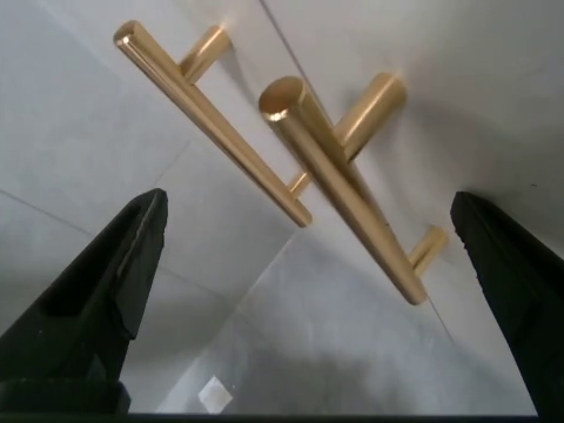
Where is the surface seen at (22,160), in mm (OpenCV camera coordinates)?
(-366, -72, 546)

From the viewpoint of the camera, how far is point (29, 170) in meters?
0.560

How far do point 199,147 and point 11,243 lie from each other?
334mm

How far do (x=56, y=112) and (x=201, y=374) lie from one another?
0.722m

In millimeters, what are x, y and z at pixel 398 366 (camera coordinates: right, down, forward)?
(214, 282, 700)

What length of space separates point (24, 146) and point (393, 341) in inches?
26.92

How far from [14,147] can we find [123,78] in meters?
0.177

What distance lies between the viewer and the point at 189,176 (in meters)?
0.704

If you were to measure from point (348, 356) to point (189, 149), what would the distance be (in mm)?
501

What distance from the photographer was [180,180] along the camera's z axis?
0.702 m

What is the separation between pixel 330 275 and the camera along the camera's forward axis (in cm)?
84.4

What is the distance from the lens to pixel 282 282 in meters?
0.915

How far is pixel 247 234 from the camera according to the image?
849 millimetres

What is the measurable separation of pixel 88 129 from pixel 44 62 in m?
0.106

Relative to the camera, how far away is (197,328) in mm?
952

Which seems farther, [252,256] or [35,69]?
[252,256]

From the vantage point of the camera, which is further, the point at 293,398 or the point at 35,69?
the point at 293,398

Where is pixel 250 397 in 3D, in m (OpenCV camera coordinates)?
(-0.071, 0.429, 0.886)

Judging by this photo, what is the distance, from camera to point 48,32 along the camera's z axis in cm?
47.9

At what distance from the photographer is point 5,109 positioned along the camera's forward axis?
501 millimetres

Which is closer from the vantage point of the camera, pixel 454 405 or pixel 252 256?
pixel 454 405
